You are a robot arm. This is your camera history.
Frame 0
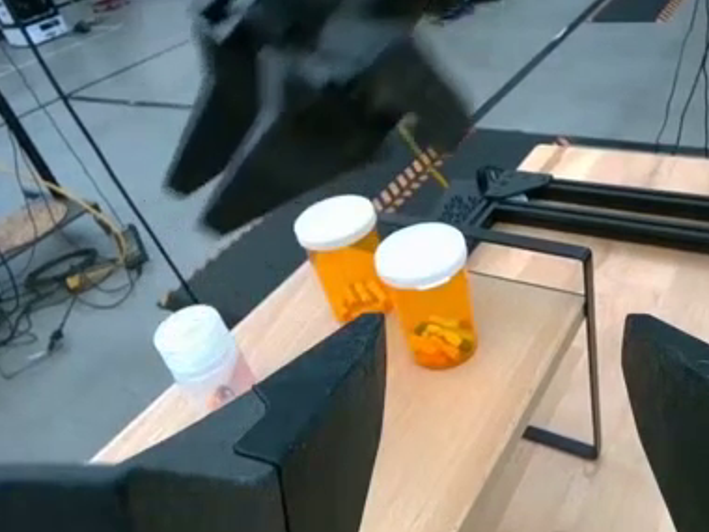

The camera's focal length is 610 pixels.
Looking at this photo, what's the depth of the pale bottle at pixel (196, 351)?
1.0 feet
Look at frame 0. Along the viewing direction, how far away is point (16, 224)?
8.9 feet
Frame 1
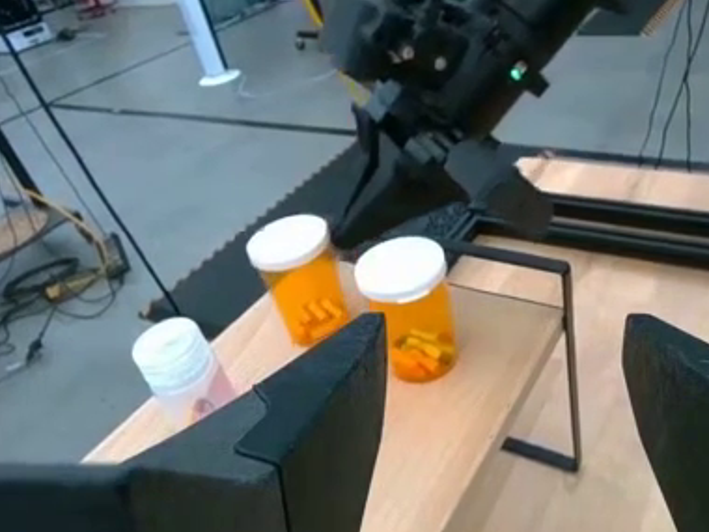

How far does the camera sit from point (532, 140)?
8.5 feet
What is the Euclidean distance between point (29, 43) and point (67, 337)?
13.1 feet
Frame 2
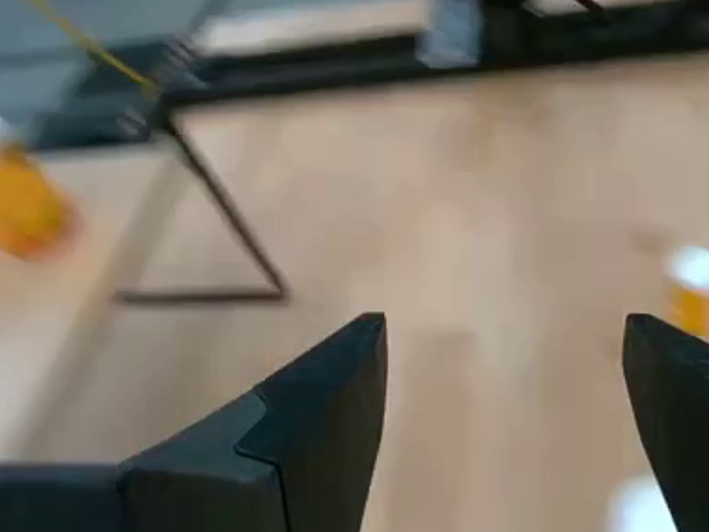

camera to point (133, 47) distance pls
9.1 feet
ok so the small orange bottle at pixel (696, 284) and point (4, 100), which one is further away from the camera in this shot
Point (4, 100)
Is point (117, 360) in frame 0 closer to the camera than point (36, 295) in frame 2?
No
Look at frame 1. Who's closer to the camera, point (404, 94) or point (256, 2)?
Point (404, 94)
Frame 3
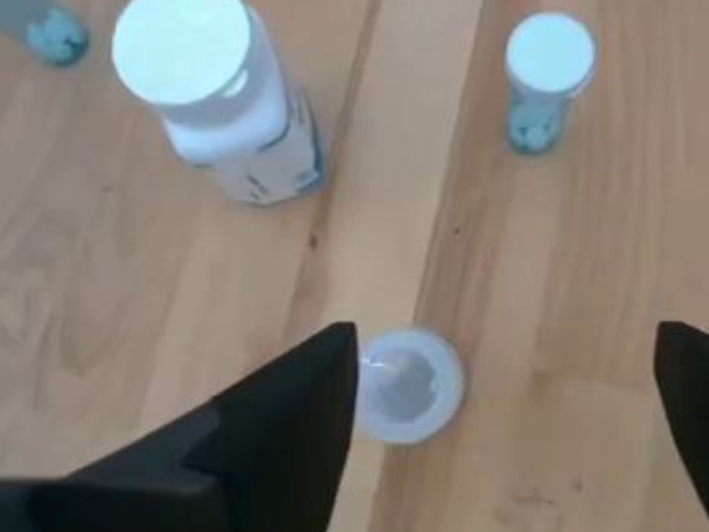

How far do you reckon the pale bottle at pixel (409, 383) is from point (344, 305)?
0.2 feet
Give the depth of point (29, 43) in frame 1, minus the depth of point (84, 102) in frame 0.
2.6 feet
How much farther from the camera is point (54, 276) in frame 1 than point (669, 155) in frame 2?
7.0 feet
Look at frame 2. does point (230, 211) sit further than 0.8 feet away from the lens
Yes
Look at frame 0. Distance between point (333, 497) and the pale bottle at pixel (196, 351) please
0.8 feet
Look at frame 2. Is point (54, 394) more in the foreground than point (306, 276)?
Yes
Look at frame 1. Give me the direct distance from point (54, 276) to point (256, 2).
11.8 feet
